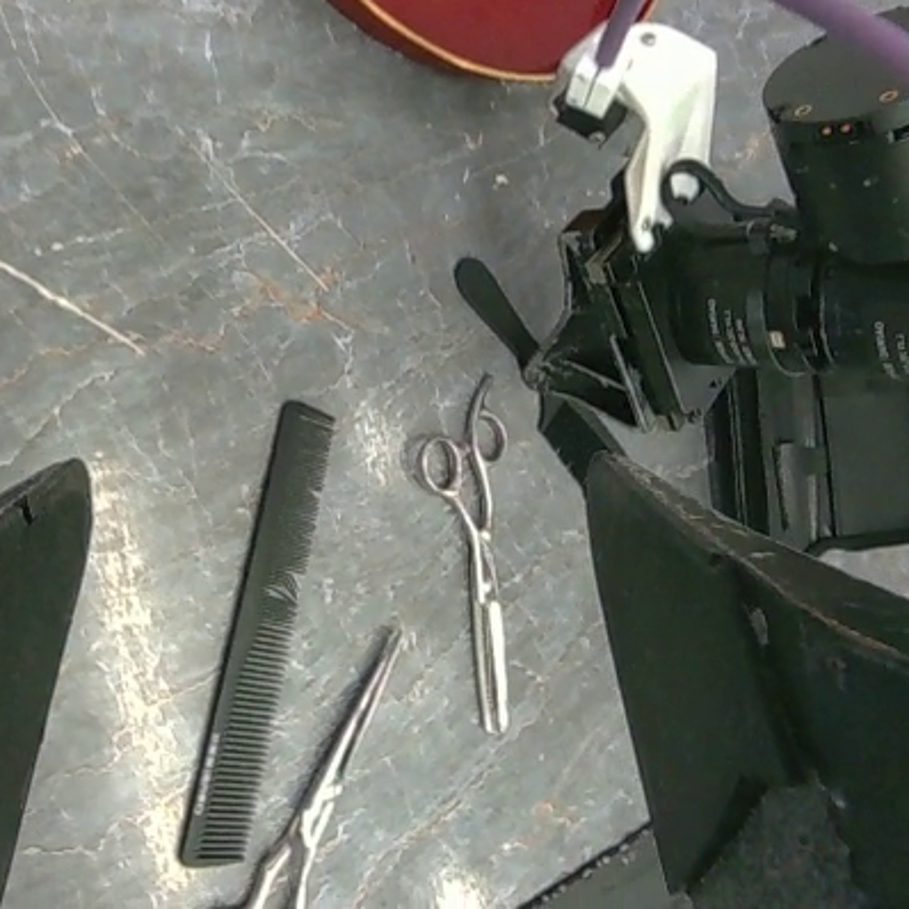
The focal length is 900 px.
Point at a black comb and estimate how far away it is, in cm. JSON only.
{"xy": [234, 754], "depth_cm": 35.2}
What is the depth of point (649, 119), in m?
0.314
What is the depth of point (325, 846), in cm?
37.3
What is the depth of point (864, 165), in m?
0.250
